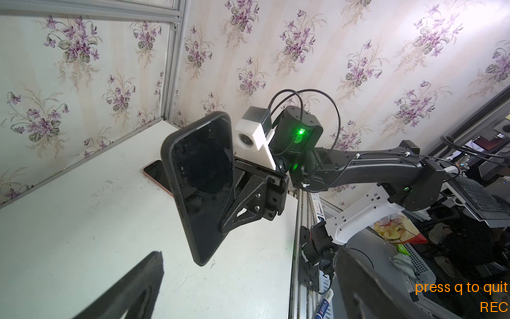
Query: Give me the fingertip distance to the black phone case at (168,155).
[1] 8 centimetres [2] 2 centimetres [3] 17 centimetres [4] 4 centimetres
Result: [1]
